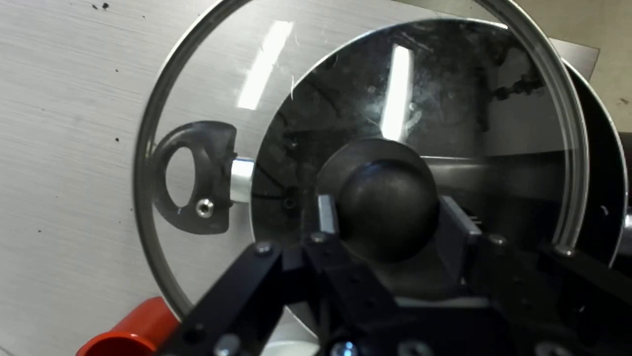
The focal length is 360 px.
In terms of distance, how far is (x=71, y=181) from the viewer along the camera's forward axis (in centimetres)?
37.8

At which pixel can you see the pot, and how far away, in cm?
(599, 163), 23.9 cm

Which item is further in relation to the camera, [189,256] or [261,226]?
[189,256]

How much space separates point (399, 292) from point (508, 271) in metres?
0.108

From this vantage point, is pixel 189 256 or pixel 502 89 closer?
pixel 502 89

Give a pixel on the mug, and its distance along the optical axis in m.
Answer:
(133, 331), 0.318 m

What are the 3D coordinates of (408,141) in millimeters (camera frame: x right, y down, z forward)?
(52, -21, 205)

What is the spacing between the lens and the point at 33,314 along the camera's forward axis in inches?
16.07

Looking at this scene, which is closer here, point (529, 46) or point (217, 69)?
point (529, 46)

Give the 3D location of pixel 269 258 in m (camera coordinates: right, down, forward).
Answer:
(-0.014, 0.024, 0.112)

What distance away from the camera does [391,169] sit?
0.161 metres

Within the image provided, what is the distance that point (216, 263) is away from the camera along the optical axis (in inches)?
14.91

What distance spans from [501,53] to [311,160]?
12.2cm

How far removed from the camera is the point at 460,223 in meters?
0.141

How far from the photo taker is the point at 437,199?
0.166m

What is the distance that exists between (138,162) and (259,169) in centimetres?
6.6

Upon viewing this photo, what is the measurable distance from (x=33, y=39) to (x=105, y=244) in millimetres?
217

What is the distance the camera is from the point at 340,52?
0.198 meters

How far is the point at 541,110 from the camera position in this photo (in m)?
0.209
